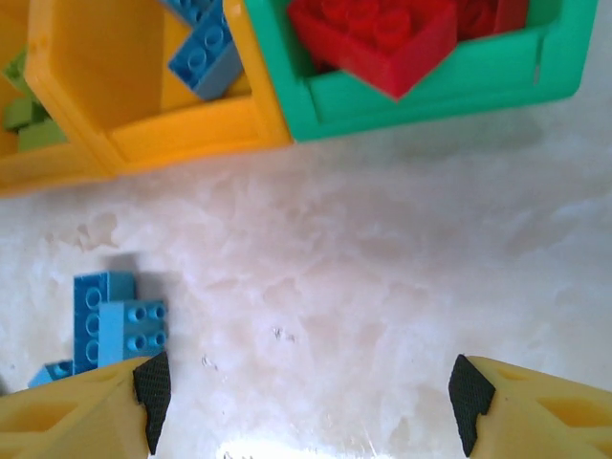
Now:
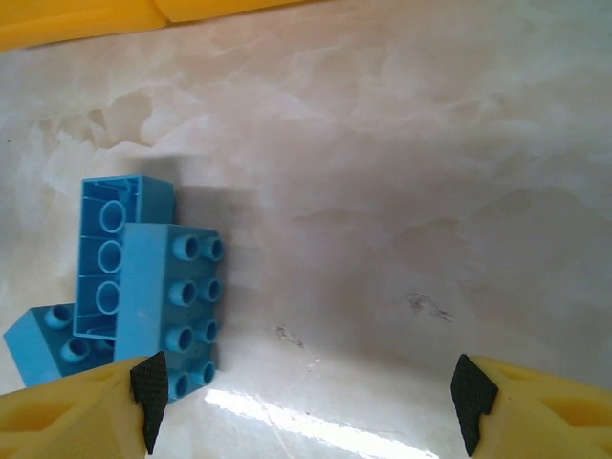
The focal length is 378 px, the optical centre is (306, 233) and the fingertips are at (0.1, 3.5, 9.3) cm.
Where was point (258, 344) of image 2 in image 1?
[191, 371]
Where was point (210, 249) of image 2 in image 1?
[155, 312]
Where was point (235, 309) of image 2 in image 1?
[176, 349]
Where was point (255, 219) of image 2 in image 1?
[184, 289]
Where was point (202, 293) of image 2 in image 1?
[150, 341]
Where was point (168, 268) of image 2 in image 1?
[126, 328]
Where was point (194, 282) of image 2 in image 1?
[144, 335]
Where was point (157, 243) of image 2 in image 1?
[118, 313]
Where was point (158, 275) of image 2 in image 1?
[120, 333]
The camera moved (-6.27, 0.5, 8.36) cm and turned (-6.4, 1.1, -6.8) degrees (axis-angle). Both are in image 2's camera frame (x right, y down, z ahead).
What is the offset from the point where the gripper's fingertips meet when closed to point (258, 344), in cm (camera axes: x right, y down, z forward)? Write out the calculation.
Match in image 1: (191, 371)
Lens distortion: small
Corrected for the turn = (191, 371) rotated by (6.4, -1.1, 6.8) degrees = (174, 311)
Parallax in x = 174 − 258 = -84 px
Pixels from centre = 174 − 306 = -132 px
Depth = (focal length × move right − pixels from centre × move ahead) ÷ parallax = (378 × (-6.27) − (-132) × 8.36) ÷ (-84) = (-2370.06 − (-1103.52)) ÷ (-84) = -1266.54 ÷ (-84) = 15.1 cm
Right of the camera = (x − centre x) × depth ÷ focal length = (258 − 306) × 15.1 ÷ 378 = -1.9 cm
Down from the camera = (y − centre y) × depth ÷ focal length = (344 − 233) × 15.1 ÷ 378 = 4.4 cm
From the fingertips = (right, down, depth) − fingertips = (-1.9, 4.4, 15.1) − (0.1, 3.5, 9.3) = (-2.0, 0.9, 5.8) cm
Between the fingers? no
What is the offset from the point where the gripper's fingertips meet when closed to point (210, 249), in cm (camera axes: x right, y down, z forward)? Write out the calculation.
Match in image 1: (155, 312)
Lens distortion: small
Corrected for the turn = (155, 312) rotated by (6.4, -1.1, 6.8) degrees = (143, 251)
Parallax in x = 143 − 210 = -67 px
Pixels from centre = 143 − 306 = -163 px
Depth = (focal length × move right − pixels from centre × move ahead) ÷ parallax = (378 × (-6.27) − (-163) × 8.36) ÷ (-67) = (-2370.06 − (-1362.68)) ÷ (-67) = -1007.38 ÷ (-67) = 15.0 cm
Right of the camera = (x − centre x) × depth ÷ focal length = (210 − 306) × 15.0 ÷ 378 = -3.8 cm
Down from the camera = (y − centre y) × depth ÷ focal length = (249 − 233) × 15.0 ÷ 378 = 0.6 cm
From the fingertips = (right, down, depth) − fingertips = (-3.8, 0.6, 15.0) − (0.1, 3.5, 9.3) = (-3.9, -2.9, 5.7) cm
Between the fingers? no
